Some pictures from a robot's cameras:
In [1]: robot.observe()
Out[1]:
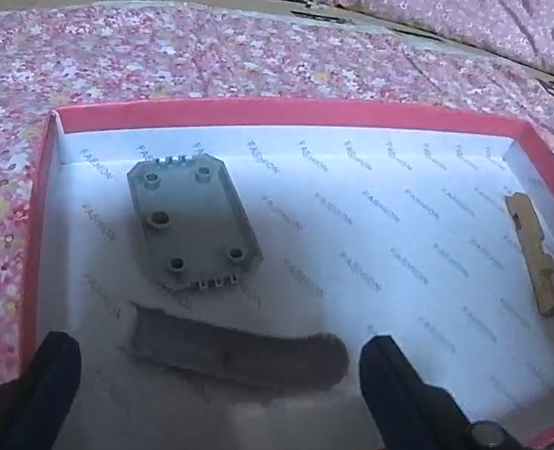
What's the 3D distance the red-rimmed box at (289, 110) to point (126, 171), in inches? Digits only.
3.3

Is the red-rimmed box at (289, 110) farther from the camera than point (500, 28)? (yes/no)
no

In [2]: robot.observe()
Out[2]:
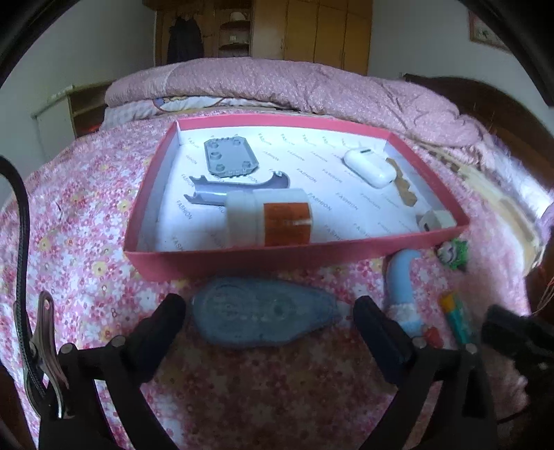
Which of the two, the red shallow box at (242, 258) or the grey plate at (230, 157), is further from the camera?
grey plate

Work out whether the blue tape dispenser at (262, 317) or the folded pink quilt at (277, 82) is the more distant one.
folded pink quilt

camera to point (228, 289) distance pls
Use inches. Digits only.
4.2

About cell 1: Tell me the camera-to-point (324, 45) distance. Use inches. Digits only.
16.9

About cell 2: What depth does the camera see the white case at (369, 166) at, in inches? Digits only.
7.3

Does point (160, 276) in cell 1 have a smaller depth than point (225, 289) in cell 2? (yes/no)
no

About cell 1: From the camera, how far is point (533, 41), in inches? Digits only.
24.2

